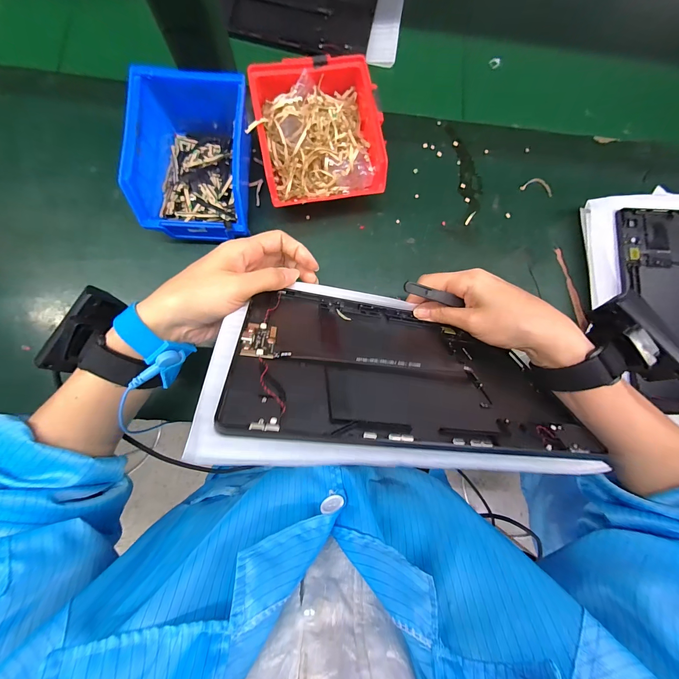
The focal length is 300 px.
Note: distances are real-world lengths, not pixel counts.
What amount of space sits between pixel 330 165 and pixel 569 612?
40.5 centimetres

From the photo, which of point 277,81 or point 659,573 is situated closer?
point 659,573

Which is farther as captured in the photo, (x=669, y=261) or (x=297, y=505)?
(x=669, y=261)

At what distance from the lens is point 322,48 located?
381mm

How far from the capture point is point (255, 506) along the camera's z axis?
0.223 metres

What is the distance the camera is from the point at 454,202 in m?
0.364

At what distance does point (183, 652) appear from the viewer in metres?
0.143

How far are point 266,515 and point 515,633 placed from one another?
0.167 metres

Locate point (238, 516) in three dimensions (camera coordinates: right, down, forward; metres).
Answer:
(-0.072, 0.126, 0.210)

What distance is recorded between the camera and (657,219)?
0.348 metres

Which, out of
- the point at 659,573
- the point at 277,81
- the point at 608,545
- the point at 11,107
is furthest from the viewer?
the point at 11,107

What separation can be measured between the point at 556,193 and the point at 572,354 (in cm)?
26.7

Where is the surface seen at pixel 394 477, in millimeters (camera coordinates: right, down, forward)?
(57, 142, 303)

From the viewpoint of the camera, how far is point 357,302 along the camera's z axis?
0.927 feet

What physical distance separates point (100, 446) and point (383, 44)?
54.5 cm

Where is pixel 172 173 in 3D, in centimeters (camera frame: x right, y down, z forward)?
(-18.2, -18.1, 32.1)

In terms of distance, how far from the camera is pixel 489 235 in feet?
1.193

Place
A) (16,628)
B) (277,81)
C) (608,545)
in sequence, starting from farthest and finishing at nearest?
1. (277,81)
2. (608,545)
3. (16,628)

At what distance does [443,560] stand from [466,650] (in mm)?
44

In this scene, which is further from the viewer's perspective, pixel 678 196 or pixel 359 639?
pixel 678 196

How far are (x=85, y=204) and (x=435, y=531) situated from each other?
0.480m

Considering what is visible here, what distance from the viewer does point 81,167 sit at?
338mm

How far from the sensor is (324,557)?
21.4 centimetres
